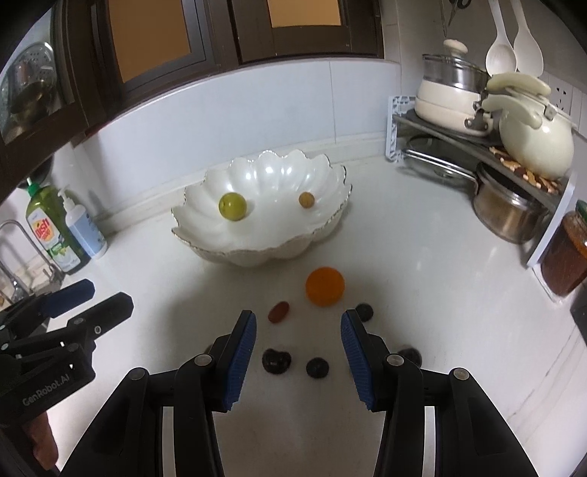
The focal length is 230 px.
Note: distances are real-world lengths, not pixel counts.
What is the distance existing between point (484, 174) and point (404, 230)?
0.186 meters

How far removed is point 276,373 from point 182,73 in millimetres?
639

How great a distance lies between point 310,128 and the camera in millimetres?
478

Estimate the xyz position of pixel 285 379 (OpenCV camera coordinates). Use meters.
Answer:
(-0.009, 0.143, 0.206)

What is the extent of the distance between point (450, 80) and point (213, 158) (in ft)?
1.633

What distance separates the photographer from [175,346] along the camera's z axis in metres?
0.244

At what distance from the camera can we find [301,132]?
0.479 metres

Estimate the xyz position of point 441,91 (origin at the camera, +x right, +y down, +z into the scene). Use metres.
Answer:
(0.260, -0.270, 0.295)

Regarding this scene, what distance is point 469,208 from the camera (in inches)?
14.30

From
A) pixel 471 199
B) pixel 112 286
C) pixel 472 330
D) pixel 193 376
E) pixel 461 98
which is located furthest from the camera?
pixel 471 199

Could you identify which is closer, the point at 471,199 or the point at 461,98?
the point at 461,98

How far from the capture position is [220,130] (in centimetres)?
43.1

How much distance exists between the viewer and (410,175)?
0.466 m

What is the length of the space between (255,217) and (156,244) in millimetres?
207

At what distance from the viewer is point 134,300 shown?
1.004 feet

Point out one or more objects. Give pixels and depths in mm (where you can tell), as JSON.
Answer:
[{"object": "white scalloped bowl", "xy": [257, 254], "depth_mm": 257}, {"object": "kettle", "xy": [534, 140]}, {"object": "tap", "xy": [18, 289]}, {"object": "honey jar", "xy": [572, 254]}, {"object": "orange", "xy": [324, 286], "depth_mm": 253}, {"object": "green fruit", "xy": [231, 206], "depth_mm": 371}]

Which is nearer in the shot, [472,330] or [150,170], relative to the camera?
[472,330]

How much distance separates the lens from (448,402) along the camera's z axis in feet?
0.155
